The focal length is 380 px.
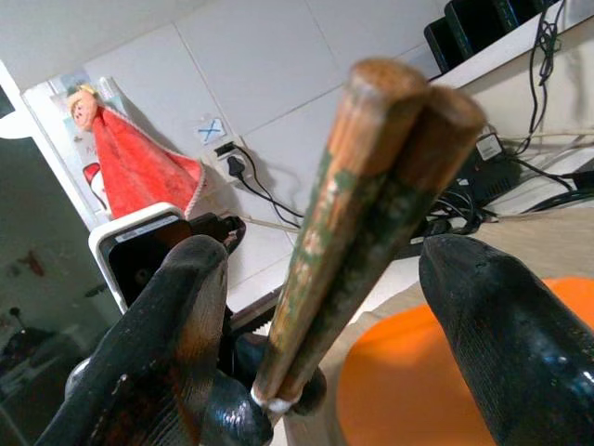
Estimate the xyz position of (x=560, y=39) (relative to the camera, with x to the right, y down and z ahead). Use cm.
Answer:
(36.2, -24.6, 50.9)

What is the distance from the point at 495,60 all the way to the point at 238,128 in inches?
20.08

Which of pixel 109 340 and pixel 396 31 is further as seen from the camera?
pixel 396 31

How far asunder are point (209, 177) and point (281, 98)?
9.41 inches

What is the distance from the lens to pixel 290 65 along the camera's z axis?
32.89 inches

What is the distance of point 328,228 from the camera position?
5.8 centimetres

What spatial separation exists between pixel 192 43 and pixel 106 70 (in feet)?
0.629

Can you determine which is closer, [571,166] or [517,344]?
[517,344]

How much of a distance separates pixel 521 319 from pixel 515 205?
1.994 ft

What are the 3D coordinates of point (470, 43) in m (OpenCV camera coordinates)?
(0.332, -0.336, 0.709)

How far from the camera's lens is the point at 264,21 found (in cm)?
82.3

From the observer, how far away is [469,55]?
71.8 centimetres

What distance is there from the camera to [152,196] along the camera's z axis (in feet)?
2.367

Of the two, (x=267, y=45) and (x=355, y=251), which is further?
(x=267, y=45)

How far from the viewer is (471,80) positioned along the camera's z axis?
0.671 metres

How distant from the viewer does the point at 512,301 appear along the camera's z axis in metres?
0.066

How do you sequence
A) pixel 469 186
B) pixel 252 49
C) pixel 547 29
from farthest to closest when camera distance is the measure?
1. pixel 252 49
2. pixel 469 186
3. pixel 547 29

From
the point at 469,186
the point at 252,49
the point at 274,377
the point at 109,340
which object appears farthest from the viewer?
the point at 252,49

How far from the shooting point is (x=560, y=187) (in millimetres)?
559

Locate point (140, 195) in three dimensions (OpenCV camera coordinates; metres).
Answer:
(-0.302, -0.044, 0.716)

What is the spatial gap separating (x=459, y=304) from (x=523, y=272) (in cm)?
1.4

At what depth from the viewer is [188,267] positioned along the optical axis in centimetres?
7.7

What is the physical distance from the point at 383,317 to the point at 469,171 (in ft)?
1.151
